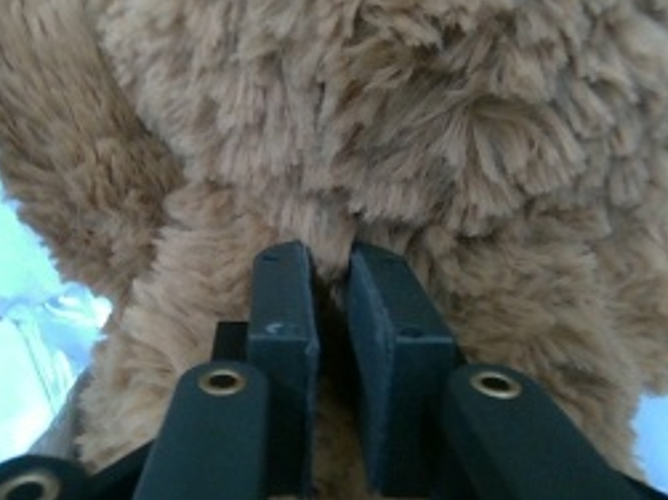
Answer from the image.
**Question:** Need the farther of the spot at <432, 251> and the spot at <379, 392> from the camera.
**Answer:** spot at <432, 251>

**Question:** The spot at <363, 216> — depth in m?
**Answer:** 0.102

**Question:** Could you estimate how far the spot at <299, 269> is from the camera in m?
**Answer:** 0.093

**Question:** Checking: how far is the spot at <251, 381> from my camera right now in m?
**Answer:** 0.068

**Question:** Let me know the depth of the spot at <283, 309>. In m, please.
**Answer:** 0.082

